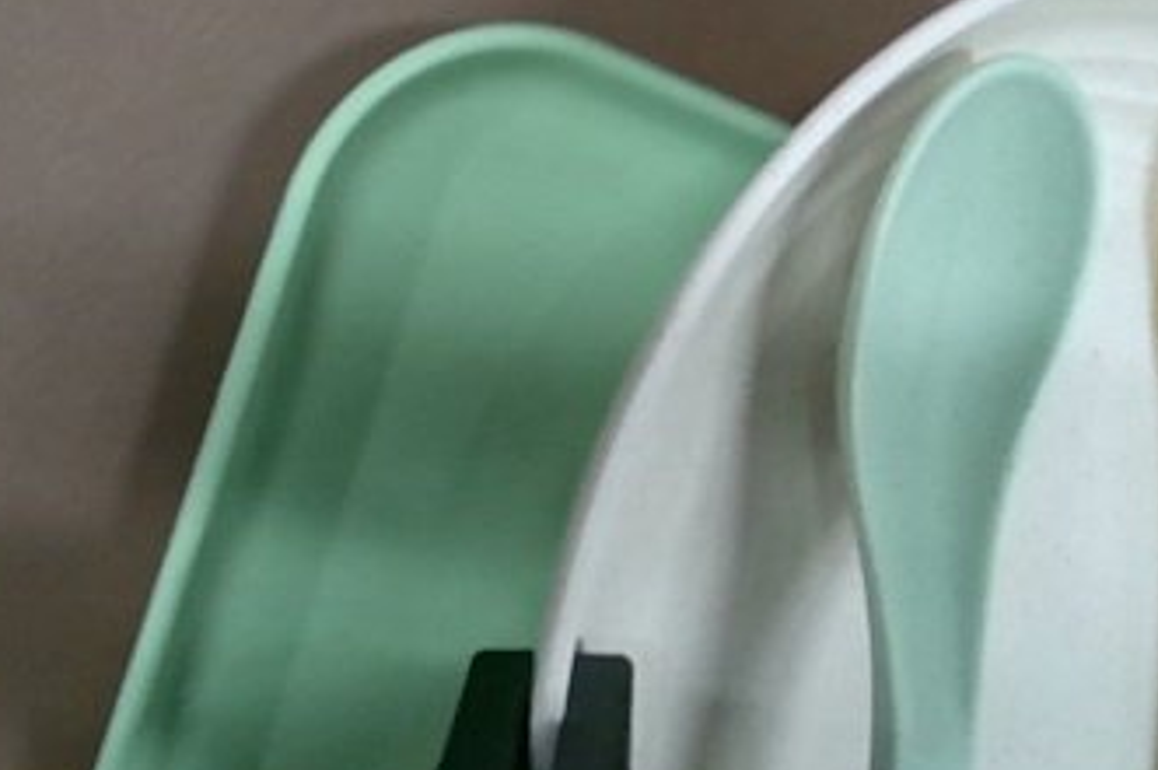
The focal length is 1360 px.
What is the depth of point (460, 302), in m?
0.197
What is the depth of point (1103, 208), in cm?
19.1
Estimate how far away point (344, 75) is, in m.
0.190
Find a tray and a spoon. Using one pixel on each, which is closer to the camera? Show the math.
Tray: pixel (502, 208), depth ~ 19.8 cm
Spoon: pixel (977, 243), depth ~ 16.7 cm
Compare the depths: 16.7 < 19.8
Closer to the camera: spoon
